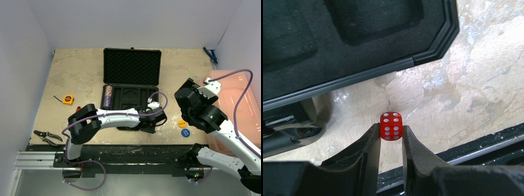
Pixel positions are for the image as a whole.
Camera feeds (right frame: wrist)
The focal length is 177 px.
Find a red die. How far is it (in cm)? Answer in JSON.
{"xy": [391, 126], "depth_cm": 13.7}
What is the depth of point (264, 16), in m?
0.089
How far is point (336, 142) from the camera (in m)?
0.169
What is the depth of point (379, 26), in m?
0.101
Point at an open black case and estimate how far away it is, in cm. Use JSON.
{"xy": [430, 55], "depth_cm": 9.0}
